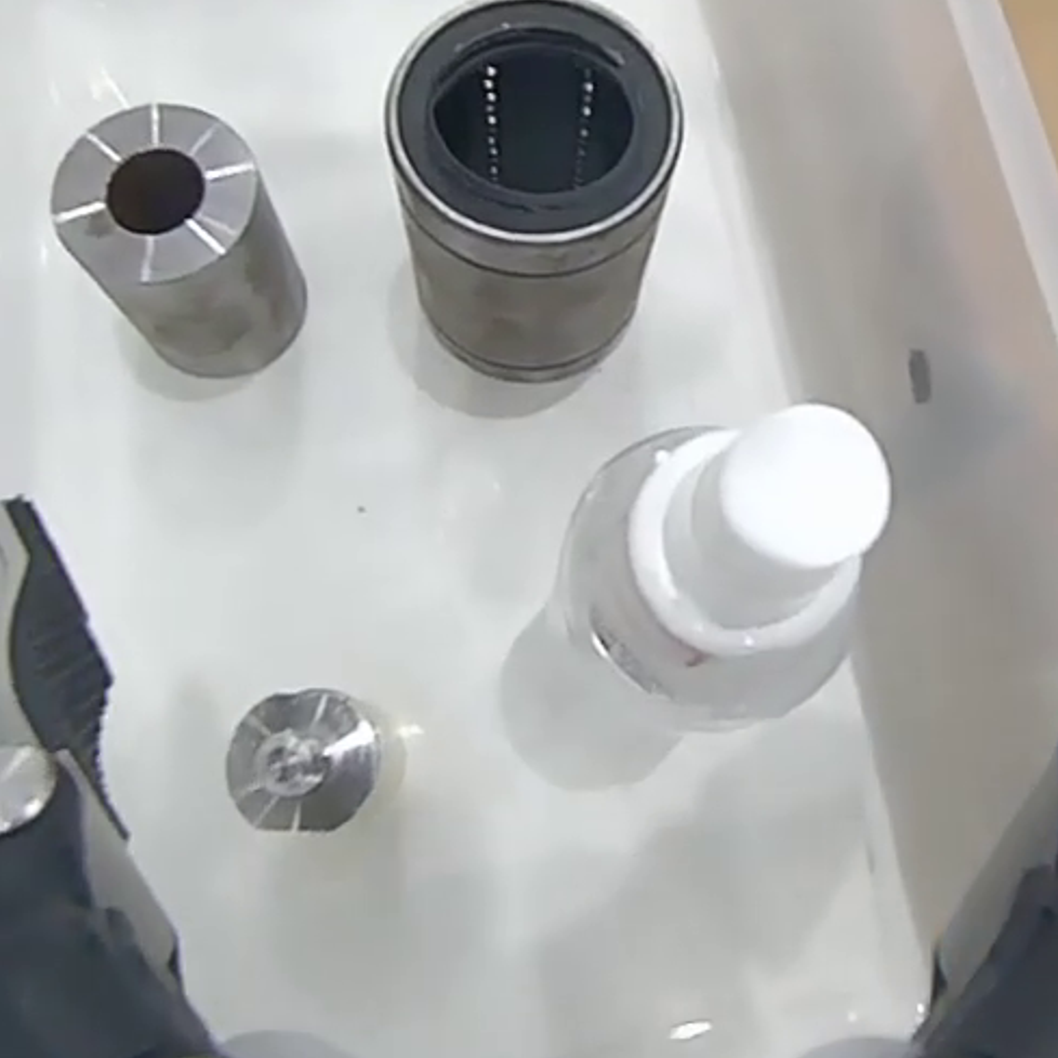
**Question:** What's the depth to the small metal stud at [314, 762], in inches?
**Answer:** 6.5 in.

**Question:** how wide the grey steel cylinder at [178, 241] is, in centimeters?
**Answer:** 3.6 cm.

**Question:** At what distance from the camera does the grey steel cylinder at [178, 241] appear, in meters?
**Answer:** 0.189 m.

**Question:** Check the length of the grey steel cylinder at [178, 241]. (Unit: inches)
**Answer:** 2.3 in.

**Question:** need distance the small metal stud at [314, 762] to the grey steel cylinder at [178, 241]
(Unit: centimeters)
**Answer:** 9.6 cm.

